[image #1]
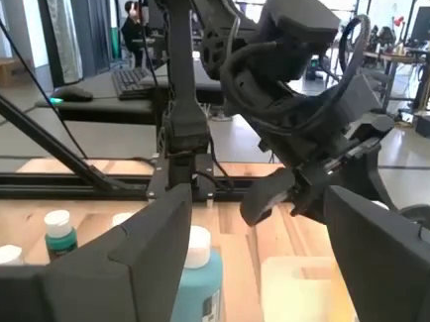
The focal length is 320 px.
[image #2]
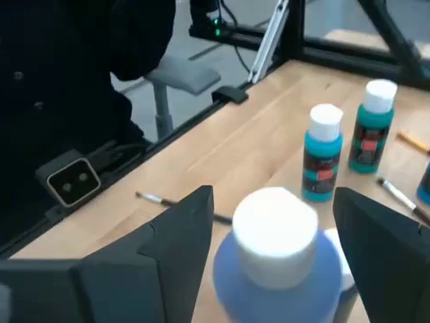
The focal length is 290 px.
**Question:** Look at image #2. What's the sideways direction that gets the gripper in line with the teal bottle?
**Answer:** right

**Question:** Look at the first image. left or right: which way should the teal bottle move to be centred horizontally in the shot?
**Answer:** right

